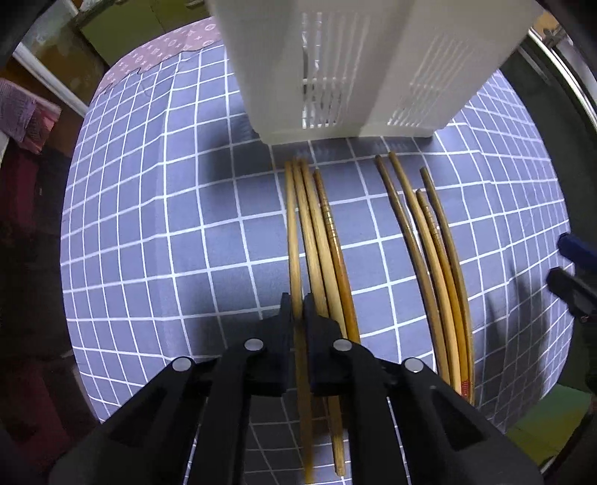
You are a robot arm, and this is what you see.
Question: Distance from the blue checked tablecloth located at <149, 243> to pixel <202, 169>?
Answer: around 2.5 inches

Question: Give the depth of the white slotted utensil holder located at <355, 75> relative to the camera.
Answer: around 3.2 inches

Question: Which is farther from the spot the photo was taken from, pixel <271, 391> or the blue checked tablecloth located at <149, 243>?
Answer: the blue checked tablecloth located at <149, 243>

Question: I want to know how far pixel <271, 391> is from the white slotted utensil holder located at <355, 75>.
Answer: around 5.2 inches

